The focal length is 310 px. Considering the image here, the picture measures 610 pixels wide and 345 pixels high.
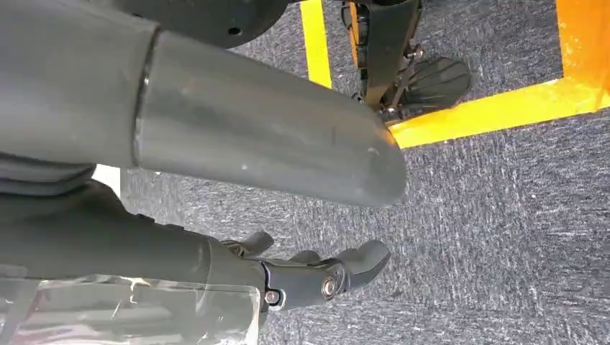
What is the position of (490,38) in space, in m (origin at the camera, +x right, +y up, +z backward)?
(0.305, 0.225, -0.507)

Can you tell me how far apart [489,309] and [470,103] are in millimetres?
345

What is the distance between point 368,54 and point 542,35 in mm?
314

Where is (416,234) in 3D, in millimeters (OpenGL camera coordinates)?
(207, -112, -581)

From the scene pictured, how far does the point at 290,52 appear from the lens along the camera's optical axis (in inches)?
29.92

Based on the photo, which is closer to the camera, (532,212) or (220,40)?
(220,40)

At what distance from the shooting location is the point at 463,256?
0.53 m

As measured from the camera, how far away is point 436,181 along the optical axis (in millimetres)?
559

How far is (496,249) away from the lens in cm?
50.3

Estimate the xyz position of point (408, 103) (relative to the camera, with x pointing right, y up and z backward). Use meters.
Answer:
(0.187, 0.130, -0.564)

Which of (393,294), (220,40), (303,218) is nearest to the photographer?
(220,40)

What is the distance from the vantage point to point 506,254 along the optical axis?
0.49m

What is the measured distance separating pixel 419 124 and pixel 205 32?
0.47 meters

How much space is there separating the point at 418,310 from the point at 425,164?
27.2 centimetres

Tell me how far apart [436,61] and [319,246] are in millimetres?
446

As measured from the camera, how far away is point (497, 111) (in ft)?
1.65

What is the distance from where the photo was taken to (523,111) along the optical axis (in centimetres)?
48.2

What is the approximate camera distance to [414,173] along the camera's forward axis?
583 millimetres

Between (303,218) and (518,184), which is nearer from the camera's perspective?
(518,184)

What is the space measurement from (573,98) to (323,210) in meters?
0.47

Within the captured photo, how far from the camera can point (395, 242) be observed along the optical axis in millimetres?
604

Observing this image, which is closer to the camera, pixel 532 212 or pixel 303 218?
pixel 532 212

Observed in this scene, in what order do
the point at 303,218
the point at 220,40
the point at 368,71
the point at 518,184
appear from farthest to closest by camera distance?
the point at 303,218
the point at 518,184
the point at 368,71
the point at 220,40
